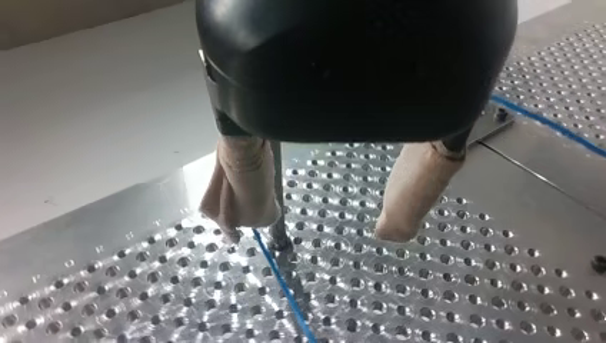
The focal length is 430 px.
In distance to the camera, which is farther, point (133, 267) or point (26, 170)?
point (26, 170)

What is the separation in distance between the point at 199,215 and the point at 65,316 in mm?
104

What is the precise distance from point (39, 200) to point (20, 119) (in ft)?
0.42

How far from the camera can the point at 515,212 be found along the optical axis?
1.040ft

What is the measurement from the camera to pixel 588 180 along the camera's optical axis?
0.34 m

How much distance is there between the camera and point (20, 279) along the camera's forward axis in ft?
0.90

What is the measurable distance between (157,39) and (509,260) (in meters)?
0.46

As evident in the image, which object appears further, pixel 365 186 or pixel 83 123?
pixel 83 123

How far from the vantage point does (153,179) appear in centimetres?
34.5

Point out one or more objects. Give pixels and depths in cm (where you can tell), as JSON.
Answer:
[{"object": "blue cable", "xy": [282, 285]}, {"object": "thin post", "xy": [279, 230]}, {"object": "table", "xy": [443, 300], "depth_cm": 26.3}]

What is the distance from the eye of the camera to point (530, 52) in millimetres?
496

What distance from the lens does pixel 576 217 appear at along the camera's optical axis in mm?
313

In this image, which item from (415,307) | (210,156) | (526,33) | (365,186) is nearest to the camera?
(415,307)

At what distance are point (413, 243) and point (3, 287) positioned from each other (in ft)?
0.87

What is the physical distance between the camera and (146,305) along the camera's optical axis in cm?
26.2

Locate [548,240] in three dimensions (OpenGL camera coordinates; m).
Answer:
(0.164, -0.038, -0.297)

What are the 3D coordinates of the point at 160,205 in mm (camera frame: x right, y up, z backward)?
(-110, -15, -324)

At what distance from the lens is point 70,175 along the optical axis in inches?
13.78
